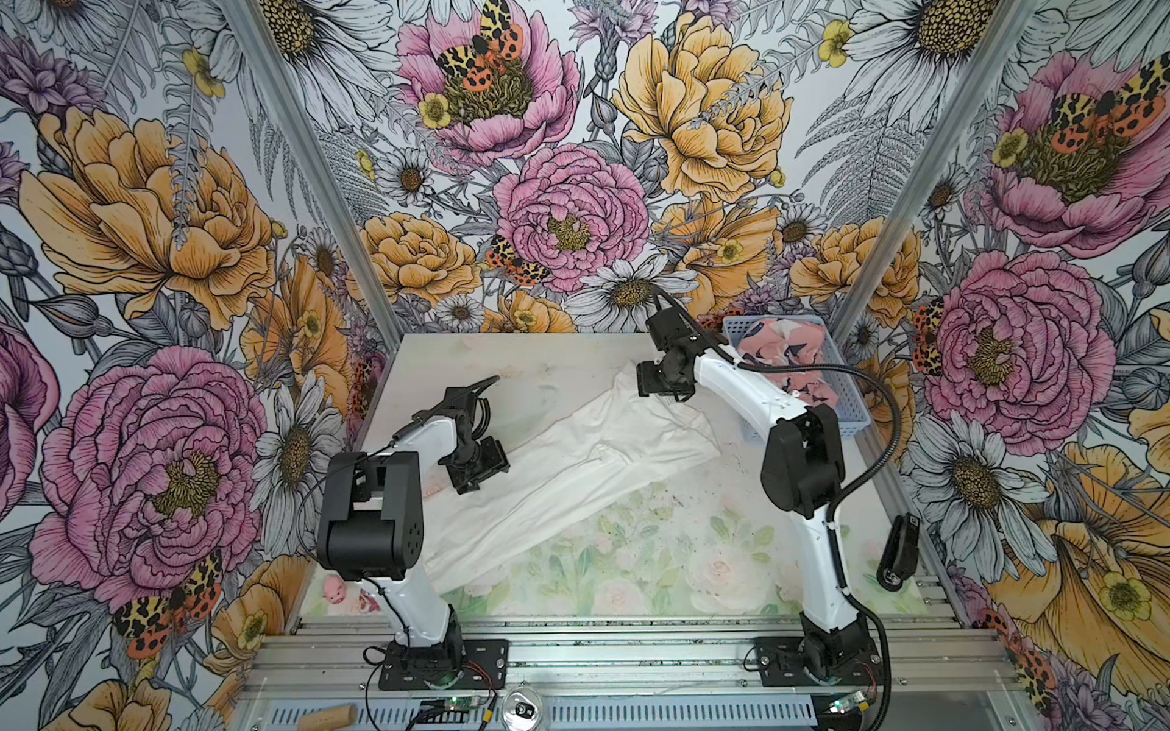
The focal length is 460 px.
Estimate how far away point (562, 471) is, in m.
0.964
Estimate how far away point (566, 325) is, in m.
1.259
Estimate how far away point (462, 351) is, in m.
1.234
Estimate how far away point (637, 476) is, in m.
0.973
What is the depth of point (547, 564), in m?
0.865
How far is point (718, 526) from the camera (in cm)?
91.2
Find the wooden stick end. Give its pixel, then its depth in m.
(345, 713), 0.692 m
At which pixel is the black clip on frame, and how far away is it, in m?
(897, 563), 0.815 m
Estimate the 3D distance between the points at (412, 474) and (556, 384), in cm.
64.7
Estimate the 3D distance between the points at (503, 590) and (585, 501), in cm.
22.2
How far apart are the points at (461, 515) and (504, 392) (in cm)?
32.4
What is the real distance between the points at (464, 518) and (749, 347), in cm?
74.7
